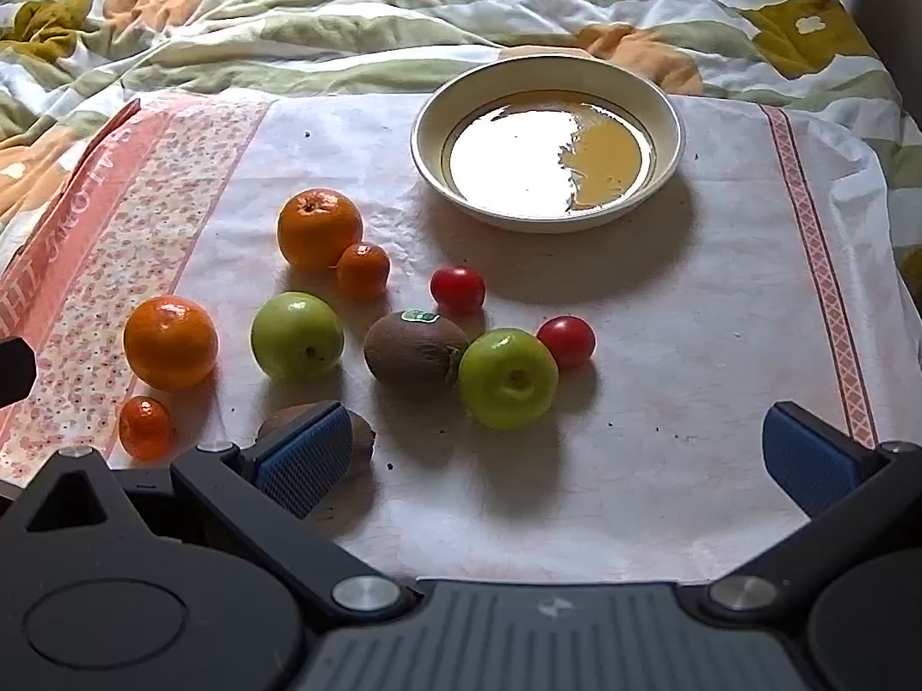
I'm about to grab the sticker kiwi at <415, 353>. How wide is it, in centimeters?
5.8
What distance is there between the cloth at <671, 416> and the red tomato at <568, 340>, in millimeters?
73
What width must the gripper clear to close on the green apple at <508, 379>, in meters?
0.052
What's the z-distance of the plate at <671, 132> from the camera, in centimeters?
46.9
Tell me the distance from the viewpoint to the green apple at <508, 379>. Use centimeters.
32.0
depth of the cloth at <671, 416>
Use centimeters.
35.0
